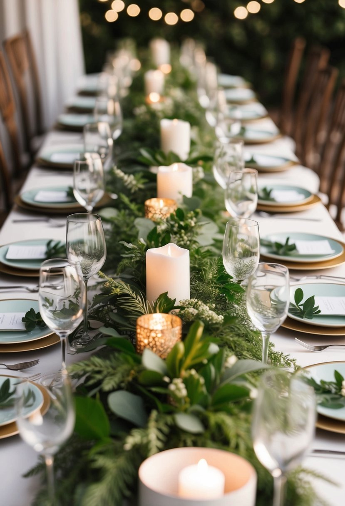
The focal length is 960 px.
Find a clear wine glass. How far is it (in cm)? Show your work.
Location: (85, 254)
Edge pixels: (85, 212), (85, 345)
Size in pixels = 345 - 212 = 133 px
True size ≈ 22.5 cm
Depth = focal length · true size / size in pixels = 960 · 22.5 / 133 = 162.4 cm
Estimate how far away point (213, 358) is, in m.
1.40
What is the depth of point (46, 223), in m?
2.14
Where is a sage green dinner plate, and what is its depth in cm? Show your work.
Location: (298, 256)
Edge pixels: (261, 245), (342, 250)
Size in pixels = √((342 - 261)² + (250 - 245)²) = 81 px
True size ≈ 16.9 cm
Depth = focal length · true size / size in pixels = 960 · 16.9 / 81 = 200.3 cm
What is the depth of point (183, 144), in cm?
222.8
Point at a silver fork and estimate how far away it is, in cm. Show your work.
Location: (283, 217)
Edge pixels: (255, 213), (320, 220)
Size in pixels = √((320 - 255)² + (220 - 213)²) = 65 px
True size ≈ 15.2 cm
Depth = focal length · true size / size in pixels = 960 · 15.2 / 65 = 224.5 cm
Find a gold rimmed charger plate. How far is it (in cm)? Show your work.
Location: (60, 210)
Edge pixels: (18, 206), (111, 201)
Size in pixels = √((111 - 18)² + (206 - 201)²) = 93 px
True size ≈ 21.3 cm
Depth = focal length · true size / size in pixels = 960 · 21.3 / 93 = 219.9 cm
